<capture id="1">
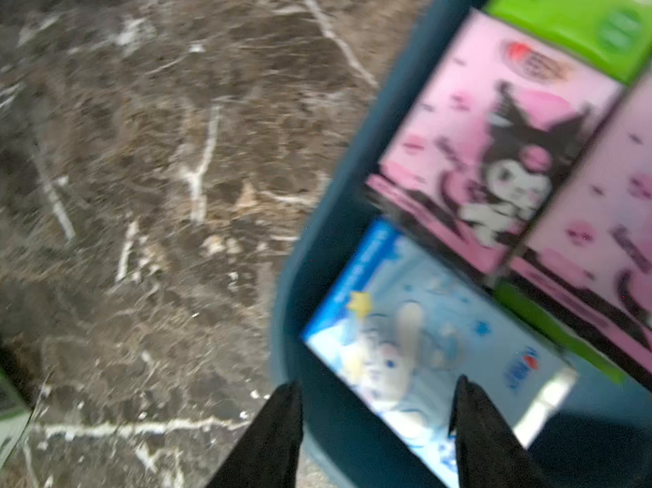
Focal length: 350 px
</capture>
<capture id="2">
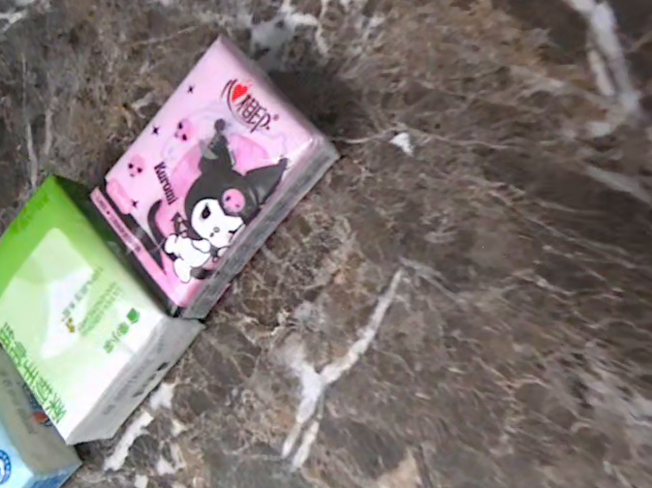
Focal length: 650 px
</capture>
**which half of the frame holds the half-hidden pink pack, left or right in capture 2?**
left

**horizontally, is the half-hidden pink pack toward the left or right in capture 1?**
right

